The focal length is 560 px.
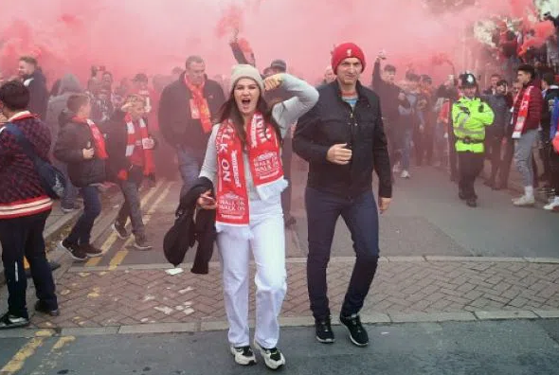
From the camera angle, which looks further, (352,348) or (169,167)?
(169,167)

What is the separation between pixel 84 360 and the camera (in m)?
3.90

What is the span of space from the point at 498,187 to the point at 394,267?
5013mm

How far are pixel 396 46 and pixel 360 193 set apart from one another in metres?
14.3

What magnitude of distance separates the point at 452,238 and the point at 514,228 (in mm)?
1052

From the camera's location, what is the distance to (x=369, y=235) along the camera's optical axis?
3.97 metres

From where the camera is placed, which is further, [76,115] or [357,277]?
[76,115]

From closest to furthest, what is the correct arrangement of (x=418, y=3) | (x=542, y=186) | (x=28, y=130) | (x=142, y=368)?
(x=142, y=368)
(x=28, y=130)
(x=542, y=186)
(x=418, y=3)

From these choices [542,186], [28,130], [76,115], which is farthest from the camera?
[542,186]

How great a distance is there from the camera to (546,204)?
8750 millimetres

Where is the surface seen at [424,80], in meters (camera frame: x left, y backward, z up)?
(-3.44, -13.32, 2.52)

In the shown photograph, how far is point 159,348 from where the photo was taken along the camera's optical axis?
4053mm

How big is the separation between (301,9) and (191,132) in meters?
11.8

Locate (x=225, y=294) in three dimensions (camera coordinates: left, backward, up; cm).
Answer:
(36, -374, -71)

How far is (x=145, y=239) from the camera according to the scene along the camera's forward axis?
658 cm

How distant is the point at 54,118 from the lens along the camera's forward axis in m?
8.65

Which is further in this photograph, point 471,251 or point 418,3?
point 418,3

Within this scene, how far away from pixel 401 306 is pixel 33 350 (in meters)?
2.89

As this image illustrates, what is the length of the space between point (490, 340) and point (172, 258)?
238 cm

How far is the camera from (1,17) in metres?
16.7

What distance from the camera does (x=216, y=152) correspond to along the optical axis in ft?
12.1

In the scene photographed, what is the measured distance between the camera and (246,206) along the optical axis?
354 centimetres

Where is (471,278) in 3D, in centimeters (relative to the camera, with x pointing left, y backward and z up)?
(-184, -539, -87)
